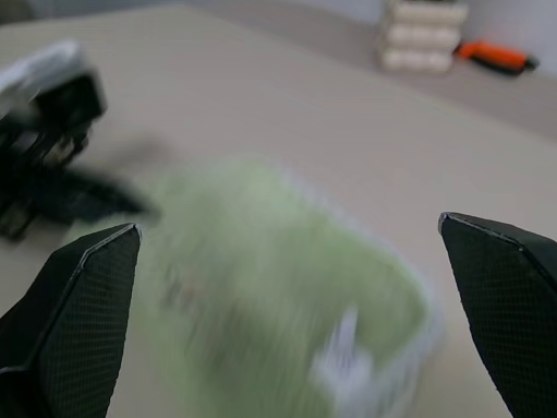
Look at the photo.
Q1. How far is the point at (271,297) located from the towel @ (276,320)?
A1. 0.015 m

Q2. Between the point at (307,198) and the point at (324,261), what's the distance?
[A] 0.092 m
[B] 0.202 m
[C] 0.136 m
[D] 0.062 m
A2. [D] 0.062 m

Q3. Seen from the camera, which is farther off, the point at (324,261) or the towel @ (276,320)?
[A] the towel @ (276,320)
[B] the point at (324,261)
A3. [B] the point at (324,261)

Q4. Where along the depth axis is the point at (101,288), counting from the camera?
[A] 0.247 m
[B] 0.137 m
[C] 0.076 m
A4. [C] 0.076 m

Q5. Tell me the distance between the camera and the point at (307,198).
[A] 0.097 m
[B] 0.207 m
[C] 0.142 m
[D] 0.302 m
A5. [D] 0.302 m

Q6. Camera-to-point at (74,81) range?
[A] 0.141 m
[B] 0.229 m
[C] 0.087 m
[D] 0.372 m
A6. [B] 0.229 m

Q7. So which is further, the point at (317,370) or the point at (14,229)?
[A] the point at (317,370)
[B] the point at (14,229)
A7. [B] the point at (14,229)

